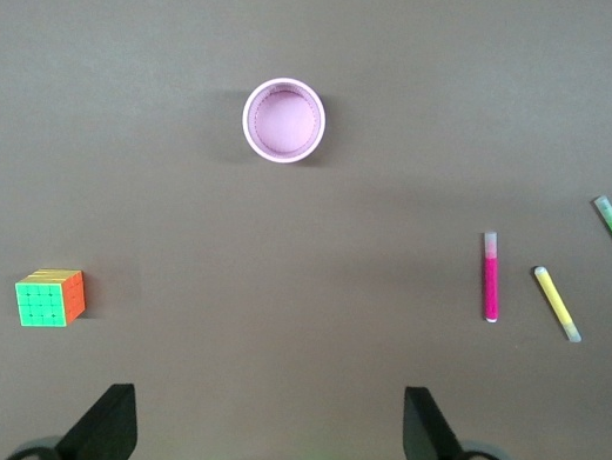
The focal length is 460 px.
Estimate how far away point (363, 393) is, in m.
0.677
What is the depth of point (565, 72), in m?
0.569
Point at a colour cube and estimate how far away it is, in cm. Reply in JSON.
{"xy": [51, 295], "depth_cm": 57.6}
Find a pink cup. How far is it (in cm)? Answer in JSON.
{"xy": [283, 113], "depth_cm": 56.2}
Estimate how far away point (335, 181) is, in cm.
60.0
